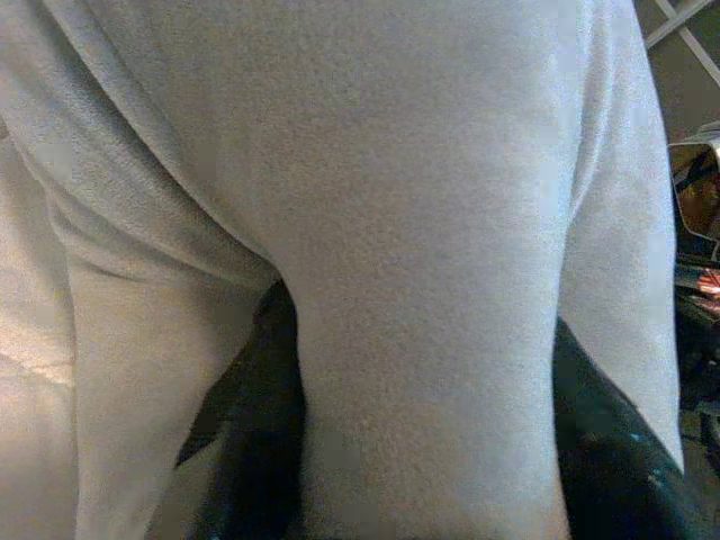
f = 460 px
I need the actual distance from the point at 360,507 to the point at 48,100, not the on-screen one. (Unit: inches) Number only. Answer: 3.4
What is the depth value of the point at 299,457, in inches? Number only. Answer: 2.5
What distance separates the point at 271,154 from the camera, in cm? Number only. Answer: 5.9
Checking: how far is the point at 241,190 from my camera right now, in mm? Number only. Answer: 68
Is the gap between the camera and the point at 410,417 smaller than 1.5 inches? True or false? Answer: false
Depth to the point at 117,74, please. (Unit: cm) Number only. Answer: 7.6
